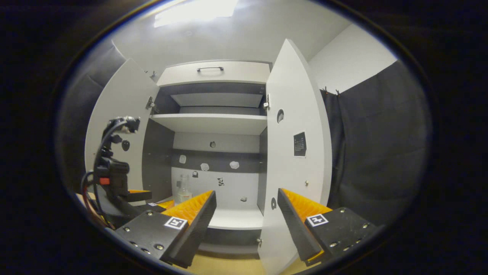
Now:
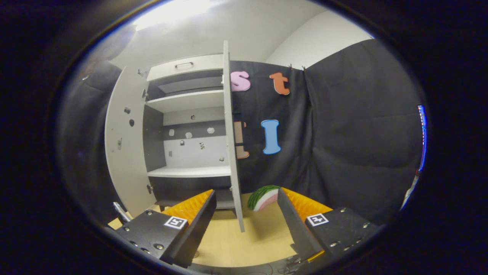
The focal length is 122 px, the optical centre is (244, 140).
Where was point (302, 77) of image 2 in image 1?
[337, 103]
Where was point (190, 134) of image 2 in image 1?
[207, 165]
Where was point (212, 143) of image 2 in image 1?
[235, 180]
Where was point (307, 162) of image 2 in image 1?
[333, 199]
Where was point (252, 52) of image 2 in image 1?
hidden
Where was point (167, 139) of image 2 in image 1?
[176, 167]
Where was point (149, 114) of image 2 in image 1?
[154, 133]
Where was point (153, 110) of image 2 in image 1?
[160, 126]
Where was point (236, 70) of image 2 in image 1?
hidden
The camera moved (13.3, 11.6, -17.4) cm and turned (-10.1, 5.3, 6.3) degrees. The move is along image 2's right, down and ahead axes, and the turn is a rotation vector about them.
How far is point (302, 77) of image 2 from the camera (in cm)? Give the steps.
Same point in image 1: (337, 103)
Lens distortion: too large to triangulate
Depth ≈ 105.1 cm
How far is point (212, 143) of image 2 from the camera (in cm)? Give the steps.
Same point in image 1: (235, 180)
Lens distortion: too large to triangulate
Depth ≈ 82.8 cm
